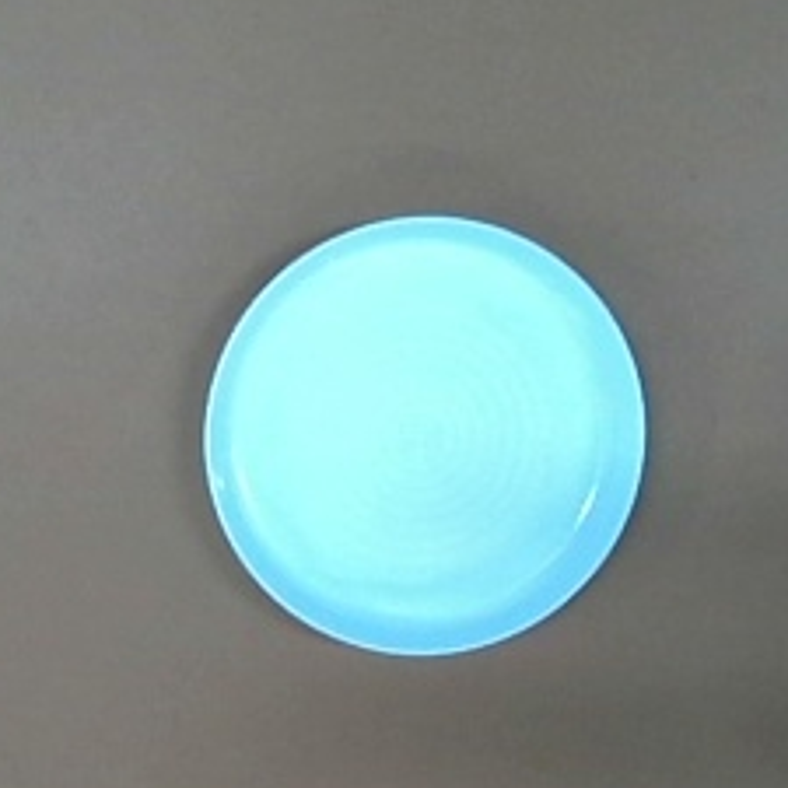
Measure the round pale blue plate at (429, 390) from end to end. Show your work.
Real span ≈ 18.6 cm
Edges: (204, 436), (642, 436)
Apparent span = 642 − 204 = 438 px
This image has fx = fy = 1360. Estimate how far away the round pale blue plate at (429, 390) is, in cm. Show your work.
Distance from the camera = focal length × real span / apparent span = 1360 × 18.6 / 438 = 57.8 cm
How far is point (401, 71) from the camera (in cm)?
56.9
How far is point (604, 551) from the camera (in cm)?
58.4
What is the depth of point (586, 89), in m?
0.568
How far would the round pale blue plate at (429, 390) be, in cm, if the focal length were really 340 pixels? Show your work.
Distance from the camera = focal length × real span / apparent span = 340 × 18.6 / 438 = 14.4 cm
